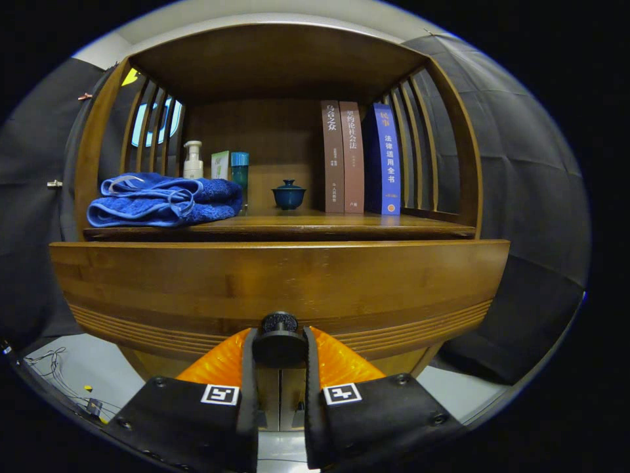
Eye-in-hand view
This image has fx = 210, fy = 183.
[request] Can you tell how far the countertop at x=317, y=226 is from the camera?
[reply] 19.8 cm
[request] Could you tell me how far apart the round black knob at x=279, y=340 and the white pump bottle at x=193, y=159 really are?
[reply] 44.6 cm
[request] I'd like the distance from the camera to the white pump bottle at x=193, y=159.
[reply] 38.2 cm
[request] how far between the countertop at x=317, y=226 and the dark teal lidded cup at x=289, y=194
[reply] 25.0 cm
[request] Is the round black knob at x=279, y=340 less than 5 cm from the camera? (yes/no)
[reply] No
